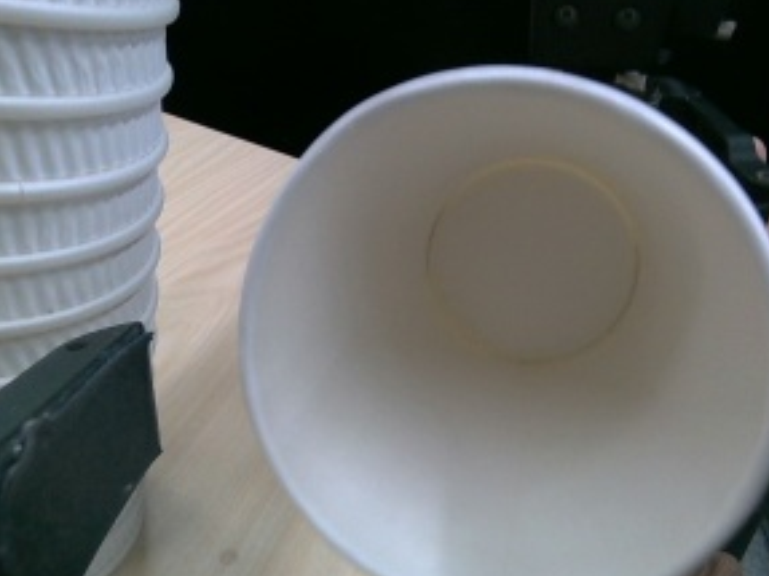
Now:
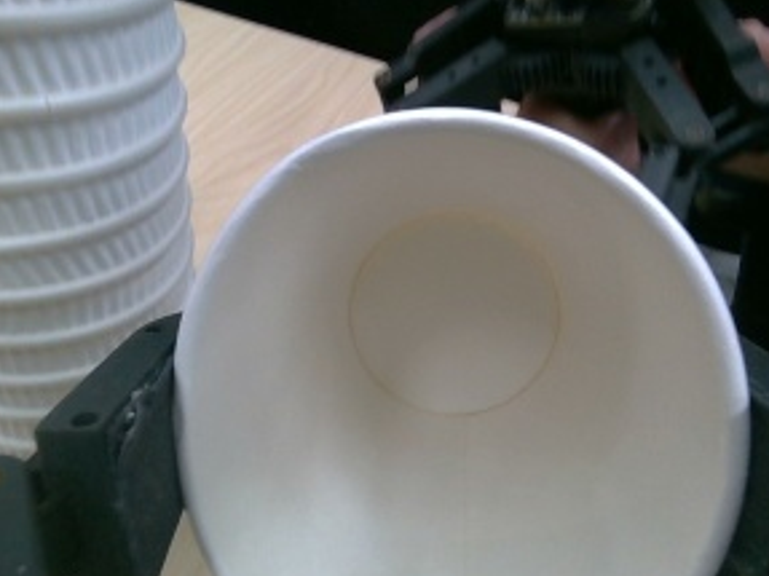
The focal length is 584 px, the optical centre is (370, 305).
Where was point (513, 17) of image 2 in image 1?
hidden
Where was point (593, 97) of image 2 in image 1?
hidden
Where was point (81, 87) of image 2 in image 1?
[59, 176]
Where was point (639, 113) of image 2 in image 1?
moved
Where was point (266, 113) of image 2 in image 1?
[239, 218]
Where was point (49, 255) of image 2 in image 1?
out of view
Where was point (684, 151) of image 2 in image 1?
moved
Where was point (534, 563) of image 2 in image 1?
out of view
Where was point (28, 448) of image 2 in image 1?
out of view
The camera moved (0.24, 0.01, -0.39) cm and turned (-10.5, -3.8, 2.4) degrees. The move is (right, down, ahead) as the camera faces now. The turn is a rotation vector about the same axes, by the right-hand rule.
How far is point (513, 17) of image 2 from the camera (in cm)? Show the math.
Match in image 1: hidden, so can't triangulate
Depth: about 20.8 cm
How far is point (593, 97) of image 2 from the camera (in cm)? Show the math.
Match in image 1: hidden, so can't triangulate
Depth: about 20.5 cm
